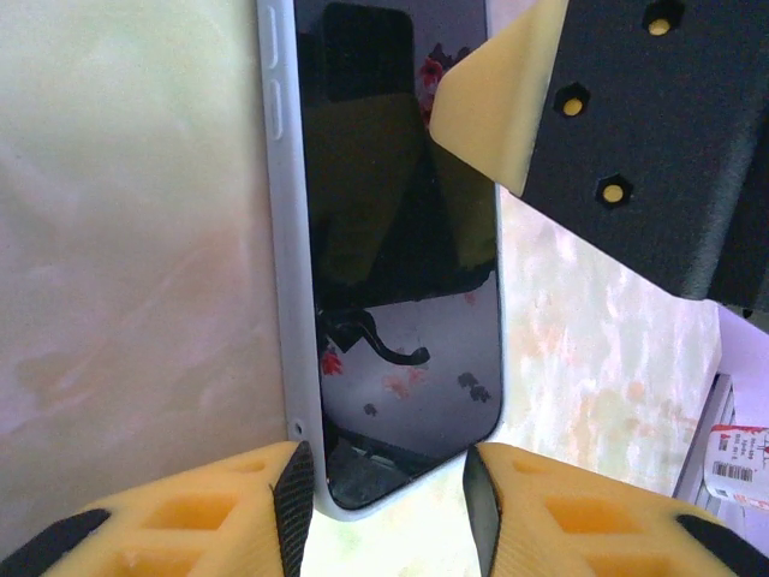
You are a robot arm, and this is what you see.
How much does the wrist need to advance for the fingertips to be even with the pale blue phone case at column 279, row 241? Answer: 2.0 centimeters
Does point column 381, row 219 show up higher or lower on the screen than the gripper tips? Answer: higher
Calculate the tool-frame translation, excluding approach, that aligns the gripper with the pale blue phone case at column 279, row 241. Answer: 2.3 centimeters to the left and 3.4 centimeters up
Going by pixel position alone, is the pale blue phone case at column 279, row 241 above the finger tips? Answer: yes
